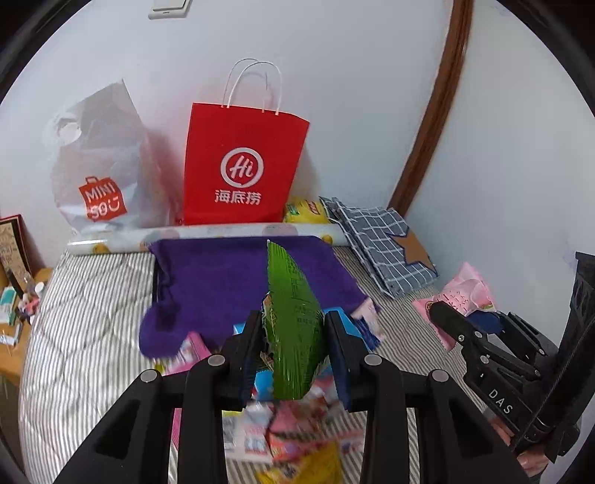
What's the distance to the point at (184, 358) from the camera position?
0.197 metres.
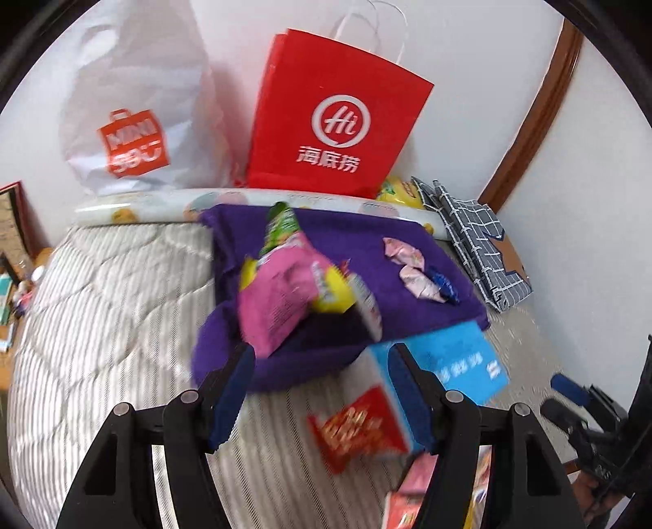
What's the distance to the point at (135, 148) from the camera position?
0.210 metres.
